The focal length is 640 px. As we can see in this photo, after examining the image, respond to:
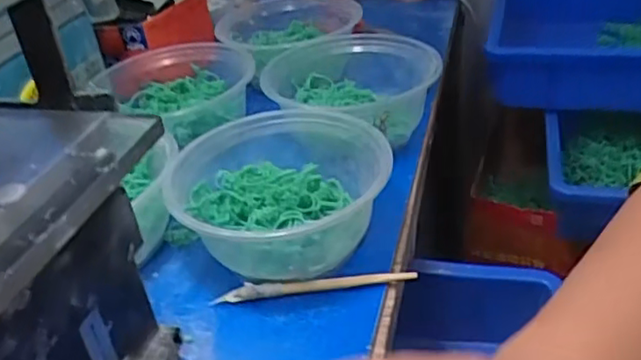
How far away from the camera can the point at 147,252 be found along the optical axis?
1.379ft

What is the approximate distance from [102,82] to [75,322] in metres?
0.32

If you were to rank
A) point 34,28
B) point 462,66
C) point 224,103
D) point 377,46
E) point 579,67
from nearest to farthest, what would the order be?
1. point 34,28
2. point 224,103
3. point 377,46
4. point 579,67
5. point 462,66

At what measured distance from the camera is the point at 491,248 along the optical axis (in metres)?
0.76

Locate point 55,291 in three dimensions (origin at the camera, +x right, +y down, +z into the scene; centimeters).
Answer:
(-10.7, 4.5, 25.7)

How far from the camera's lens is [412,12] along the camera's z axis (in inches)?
28.76

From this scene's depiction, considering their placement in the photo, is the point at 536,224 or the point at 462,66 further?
the point at 462,66

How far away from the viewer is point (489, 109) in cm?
97.6

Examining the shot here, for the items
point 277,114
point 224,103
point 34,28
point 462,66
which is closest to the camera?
point 34,28

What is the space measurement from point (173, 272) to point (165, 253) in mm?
21

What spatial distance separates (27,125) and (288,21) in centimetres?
40.3

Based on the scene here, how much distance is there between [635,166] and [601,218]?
11.0cm

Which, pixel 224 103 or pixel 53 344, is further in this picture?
pixel 224 103

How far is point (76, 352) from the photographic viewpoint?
0.28 meters

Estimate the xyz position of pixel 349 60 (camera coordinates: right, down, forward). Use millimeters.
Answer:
(24, -102, 543)

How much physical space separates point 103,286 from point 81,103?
0.08m

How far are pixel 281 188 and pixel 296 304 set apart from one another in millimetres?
69

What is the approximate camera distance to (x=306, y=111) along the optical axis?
1.455 ft

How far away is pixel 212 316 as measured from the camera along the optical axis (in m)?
0.37

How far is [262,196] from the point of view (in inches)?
15.42

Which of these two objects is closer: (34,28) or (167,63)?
(34,28)

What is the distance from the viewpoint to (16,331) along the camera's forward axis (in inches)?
9.42

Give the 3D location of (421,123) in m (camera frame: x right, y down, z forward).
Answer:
(0.078, -0.044, 0.493)
